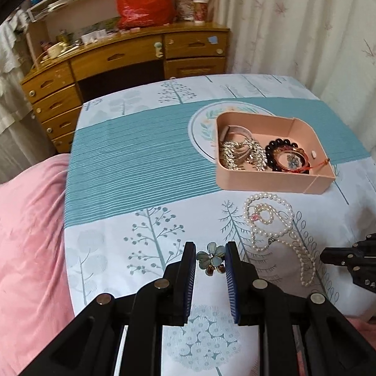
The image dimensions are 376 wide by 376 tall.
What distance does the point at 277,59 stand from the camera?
57.3 cm

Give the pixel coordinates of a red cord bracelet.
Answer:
(298, 162)

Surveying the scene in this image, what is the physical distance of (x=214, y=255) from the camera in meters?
0.123

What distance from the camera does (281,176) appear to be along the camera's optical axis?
0.736 ft

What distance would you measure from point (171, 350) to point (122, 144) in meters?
0.321

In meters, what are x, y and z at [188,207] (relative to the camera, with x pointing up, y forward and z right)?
(-0.026, 0.251, 0.001)

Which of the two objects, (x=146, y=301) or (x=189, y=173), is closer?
(x=146, y=301)

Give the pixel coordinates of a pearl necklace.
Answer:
(285,228)

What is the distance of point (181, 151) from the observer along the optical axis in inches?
12.04

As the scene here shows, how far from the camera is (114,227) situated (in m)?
0.239

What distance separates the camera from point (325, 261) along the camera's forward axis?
0.184m

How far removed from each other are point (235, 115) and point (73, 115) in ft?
3.468

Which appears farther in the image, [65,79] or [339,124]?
[65,79]

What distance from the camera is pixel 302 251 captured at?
0.208m

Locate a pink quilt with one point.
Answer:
[14,232]

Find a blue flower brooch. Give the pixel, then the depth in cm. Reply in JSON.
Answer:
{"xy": [211, 258], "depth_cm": 12.5}

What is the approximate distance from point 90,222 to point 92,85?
0.964 meters

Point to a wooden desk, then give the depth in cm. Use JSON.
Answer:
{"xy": [121, 62], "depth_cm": 78.1}

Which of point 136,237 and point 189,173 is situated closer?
point 136,237

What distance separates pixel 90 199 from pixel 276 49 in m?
0.801

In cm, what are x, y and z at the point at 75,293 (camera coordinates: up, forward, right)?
(-13.4, 18.9, -15.3)

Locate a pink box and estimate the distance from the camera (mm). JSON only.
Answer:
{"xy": [269, 183], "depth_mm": 240}

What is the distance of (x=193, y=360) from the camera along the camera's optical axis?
14.7 centimetres
